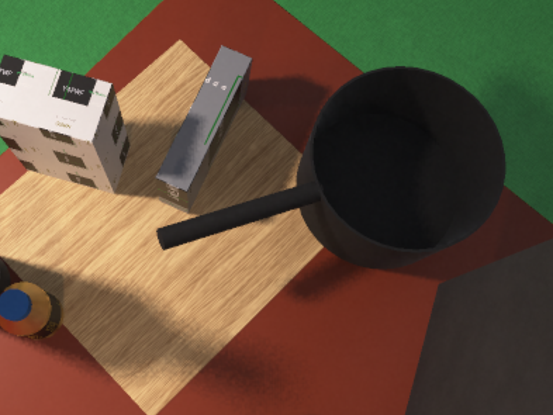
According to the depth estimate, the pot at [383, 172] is 79cm from the camera.
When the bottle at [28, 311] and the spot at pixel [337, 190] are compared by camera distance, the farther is the spot at pixel [337, 190].
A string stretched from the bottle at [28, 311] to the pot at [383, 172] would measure 43cm.
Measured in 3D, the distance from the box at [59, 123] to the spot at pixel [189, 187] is 15cm.
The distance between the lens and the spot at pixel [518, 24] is 185cm.
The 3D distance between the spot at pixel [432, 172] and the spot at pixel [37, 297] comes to 48cm.
